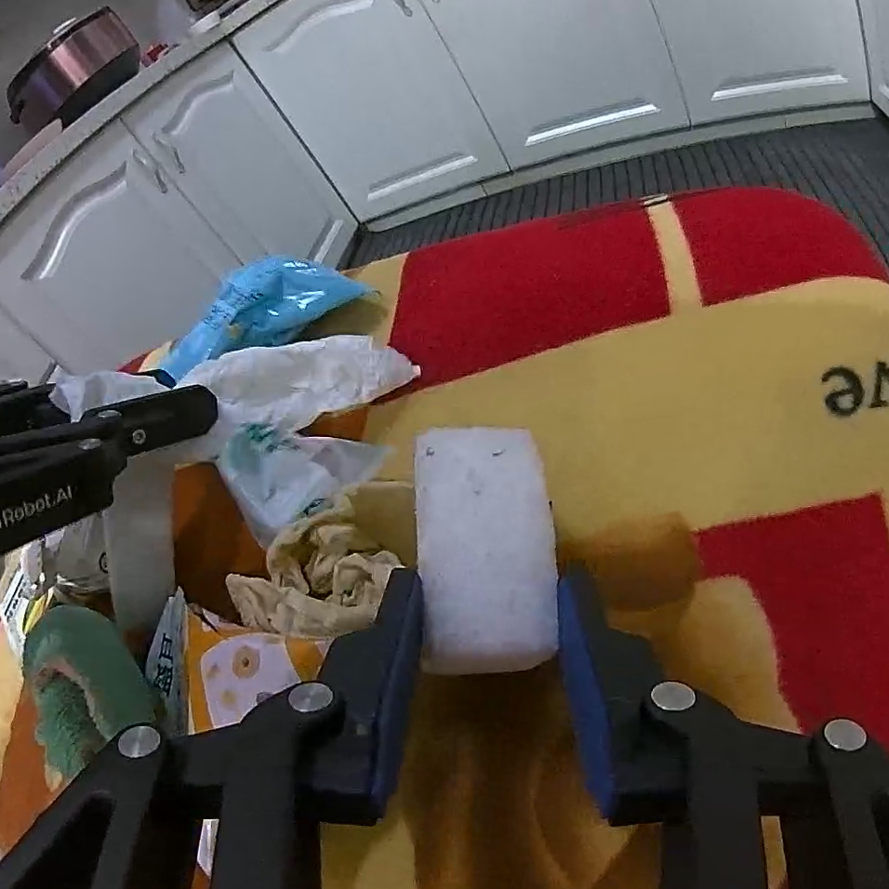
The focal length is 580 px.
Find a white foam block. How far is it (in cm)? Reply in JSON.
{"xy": [484, 528], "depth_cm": 12.3}
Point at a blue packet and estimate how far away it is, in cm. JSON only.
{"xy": [268, 301], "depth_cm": 26.7}
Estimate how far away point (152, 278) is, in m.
0.86
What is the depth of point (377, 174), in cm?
135.6
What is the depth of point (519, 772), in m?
0.13
